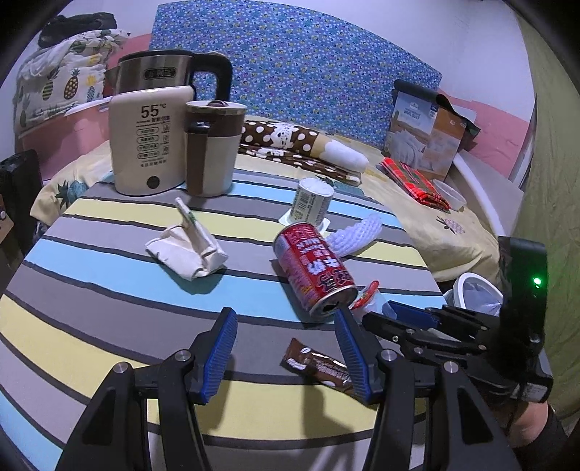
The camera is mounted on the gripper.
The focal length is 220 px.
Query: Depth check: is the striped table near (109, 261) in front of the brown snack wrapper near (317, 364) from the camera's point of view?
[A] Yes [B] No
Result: B
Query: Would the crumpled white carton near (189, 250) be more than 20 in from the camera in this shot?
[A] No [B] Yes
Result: A
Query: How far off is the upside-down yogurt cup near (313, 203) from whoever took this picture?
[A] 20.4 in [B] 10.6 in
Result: B
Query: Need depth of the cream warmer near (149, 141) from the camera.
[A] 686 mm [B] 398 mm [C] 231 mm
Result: C
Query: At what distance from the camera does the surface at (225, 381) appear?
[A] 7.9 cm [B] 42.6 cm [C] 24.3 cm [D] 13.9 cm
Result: D
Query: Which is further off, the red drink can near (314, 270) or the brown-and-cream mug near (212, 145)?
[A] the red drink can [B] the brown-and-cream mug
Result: B
